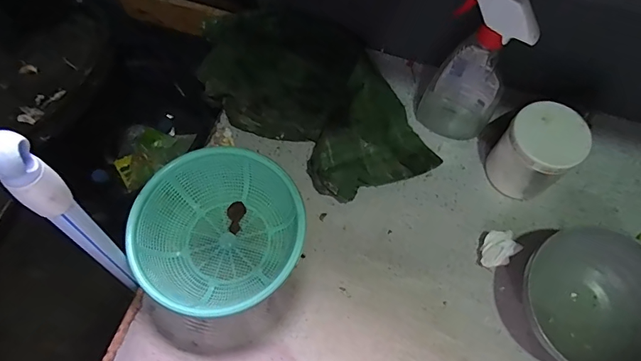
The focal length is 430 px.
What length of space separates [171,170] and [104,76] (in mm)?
275

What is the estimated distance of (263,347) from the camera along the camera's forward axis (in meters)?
0.49

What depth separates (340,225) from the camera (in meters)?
0.55

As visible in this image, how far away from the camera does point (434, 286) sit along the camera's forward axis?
52.4cm

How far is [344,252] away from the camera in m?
0.54

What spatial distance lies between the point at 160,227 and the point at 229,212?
8.2cm

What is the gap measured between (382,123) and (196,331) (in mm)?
359

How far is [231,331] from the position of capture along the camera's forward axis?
500 millimetres

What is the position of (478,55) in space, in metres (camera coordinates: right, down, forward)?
(0.202, -0.159, 0.546)

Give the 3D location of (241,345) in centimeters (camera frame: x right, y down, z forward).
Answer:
(-9.2, 19.2, 49.4)

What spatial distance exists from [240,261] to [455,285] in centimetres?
26.7

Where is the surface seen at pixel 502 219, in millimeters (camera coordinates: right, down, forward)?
(242, 51, 563)

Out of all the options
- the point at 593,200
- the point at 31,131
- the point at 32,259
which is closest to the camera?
the point at 593,200

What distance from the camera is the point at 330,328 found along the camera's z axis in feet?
1.65

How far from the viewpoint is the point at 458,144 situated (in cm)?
60.8

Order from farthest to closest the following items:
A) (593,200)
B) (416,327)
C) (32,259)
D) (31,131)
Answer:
1. (32,259)
2. (31,131)
3. (593,200)
4. (416,327)

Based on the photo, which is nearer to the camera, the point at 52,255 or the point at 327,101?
the point at 327,101

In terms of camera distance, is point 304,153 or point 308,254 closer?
point 308,254

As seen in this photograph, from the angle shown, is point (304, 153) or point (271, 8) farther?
point (271, 8)

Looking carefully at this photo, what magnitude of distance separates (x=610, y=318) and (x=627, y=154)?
25.1 centimetres

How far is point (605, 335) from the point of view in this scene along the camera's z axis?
0.47 meters

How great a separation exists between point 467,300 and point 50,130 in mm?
624

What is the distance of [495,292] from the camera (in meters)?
0.52
